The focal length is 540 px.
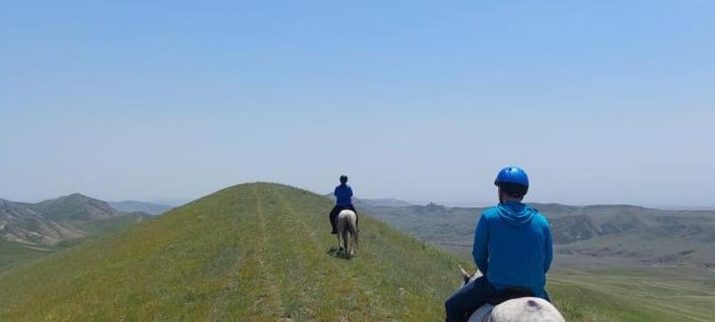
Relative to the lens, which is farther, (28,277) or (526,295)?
(28,277)

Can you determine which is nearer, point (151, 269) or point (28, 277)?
point (151, 269)

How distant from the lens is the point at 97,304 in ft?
72.1

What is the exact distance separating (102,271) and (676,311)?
3047 inches

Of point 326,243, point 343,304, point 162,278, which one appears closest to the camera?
point 343,304

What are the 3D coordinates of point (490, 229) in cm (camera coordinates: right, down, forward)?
(200, 105, 818)

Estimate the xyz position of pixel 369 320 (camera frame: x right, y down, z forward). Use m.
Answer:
(0.32, 4.50, 15.21)

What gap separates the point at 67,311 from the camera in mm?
21609

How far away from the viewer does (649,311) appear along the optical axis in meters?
62.4

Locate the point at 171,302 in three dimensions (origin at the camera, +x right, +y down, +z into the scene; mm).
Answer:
(-6745, 5164, 19552)

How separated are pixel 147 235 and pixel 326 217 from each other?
1475 cm

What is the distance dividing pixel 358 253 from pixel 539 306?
19.2 m

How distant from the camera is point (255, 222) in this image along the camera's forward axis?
124 feet

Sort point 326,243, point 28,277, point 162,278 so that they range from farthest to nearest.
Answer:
point 28,277, point 326,243, point 162,278

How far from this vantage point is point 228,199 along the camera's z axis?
5698cm

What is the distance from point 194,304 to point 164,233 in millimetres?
24651

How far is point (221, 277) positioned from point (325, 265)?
438 centimetres

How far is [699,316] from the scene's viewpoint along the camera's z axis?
74364 mm

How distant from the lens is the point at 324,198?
217ft

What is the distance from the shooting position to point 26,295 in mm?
31937

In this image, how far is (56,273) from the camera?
39.4 meters

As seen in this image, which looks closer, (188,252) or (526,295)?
(526,295)

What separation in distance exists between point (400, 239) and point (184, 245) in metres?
15.2
